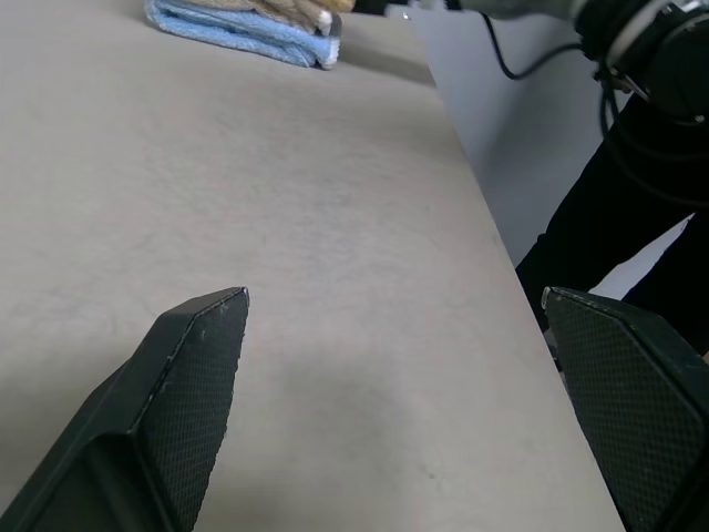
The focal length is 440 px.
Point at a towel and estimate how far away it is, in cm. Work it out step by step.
Position in the image: (239, 30)
Opposite edges: (157, 26), (339, 42)
Apparent span = √((339 − 157)² + (42 − 26)²) = 183 px
Physical span ≈ 16.2 cm
Depth = focal length × physical span / apparent span = 440 × 16.2 / 183 = 39.0 cm
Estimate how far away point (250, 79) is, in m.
0.35
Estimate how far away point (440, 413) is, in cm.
16.5
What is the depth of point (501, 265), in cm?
25.1
